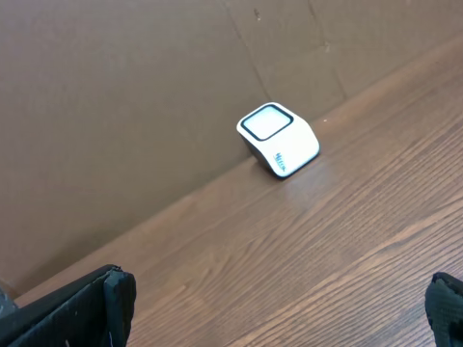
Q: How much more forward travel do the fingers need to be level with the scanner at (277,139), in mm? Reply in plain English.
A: The gripper's remaining advance to be level with the scanner at (277,139) is 391 millimeters.
